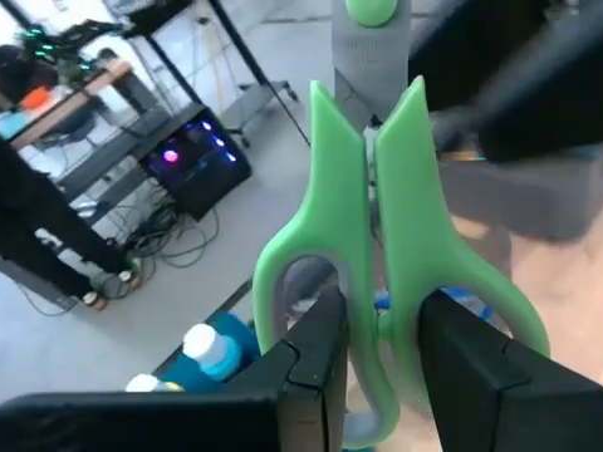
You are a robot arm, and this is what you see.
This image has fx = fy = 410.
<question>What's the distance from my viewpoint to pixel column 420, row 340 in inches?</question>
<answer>3.8 inches</answer>
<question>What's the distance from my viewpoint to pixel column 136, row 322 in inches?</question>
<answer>80.9 inches</answer>
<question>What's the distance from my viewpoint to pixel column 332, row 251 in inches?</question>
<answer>3.7 inches</answer>
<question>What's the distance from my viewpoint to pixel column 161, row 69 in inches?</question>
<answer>104.4 inches</answer>
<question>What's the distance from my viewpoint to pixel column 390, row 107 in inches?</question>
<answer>3.5 inches</answer>
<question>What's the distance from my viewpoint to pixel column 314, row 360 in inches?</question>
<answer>2.6 inches</answer>
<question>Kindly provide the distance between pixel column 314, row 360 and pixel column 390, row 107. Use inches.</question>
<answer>2.2 inches</answer>
